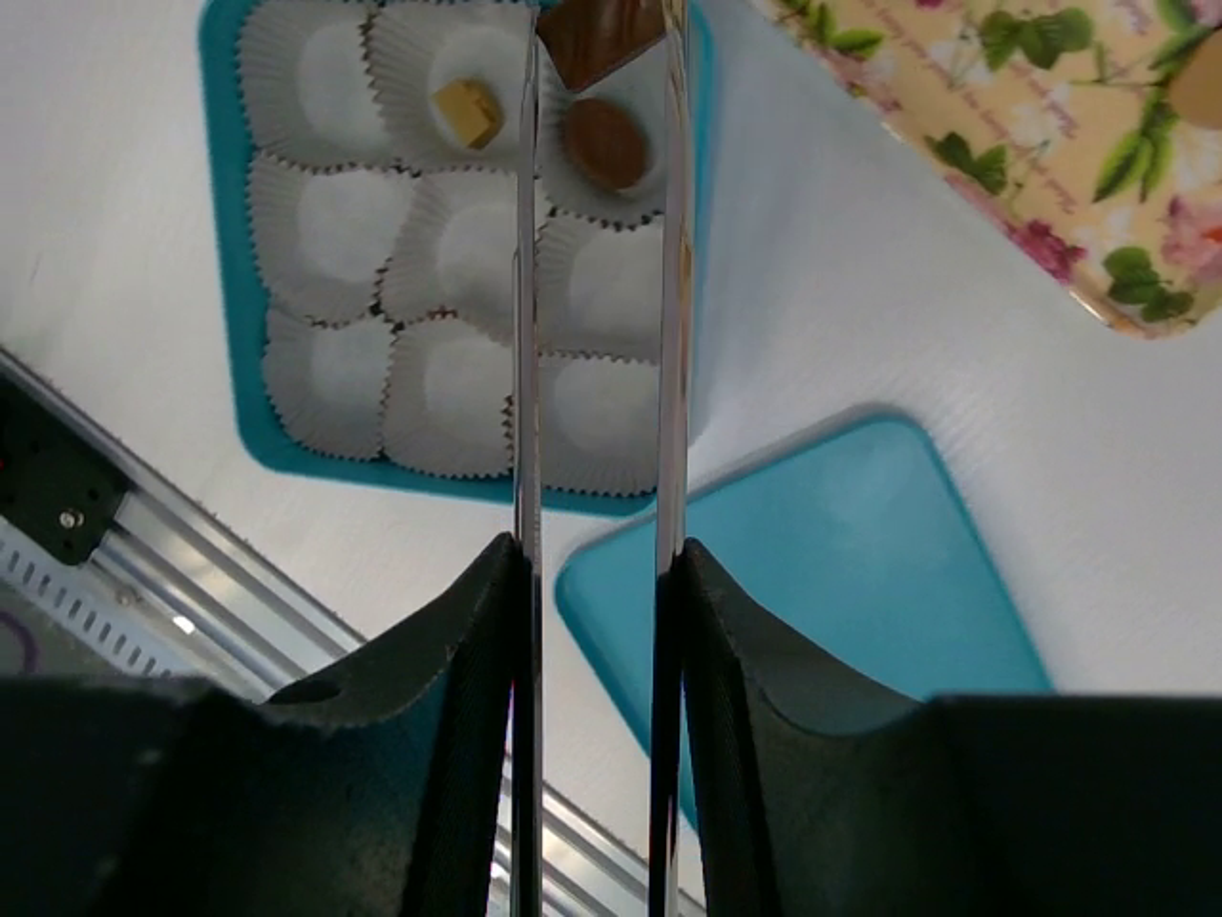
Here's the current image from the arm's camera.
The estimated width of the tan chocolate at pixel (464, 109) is 21 millimeters.
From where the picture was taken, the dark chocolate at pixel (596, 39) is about 186 millimeters away.
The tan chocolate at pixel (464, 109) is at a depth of 285 millimeters.
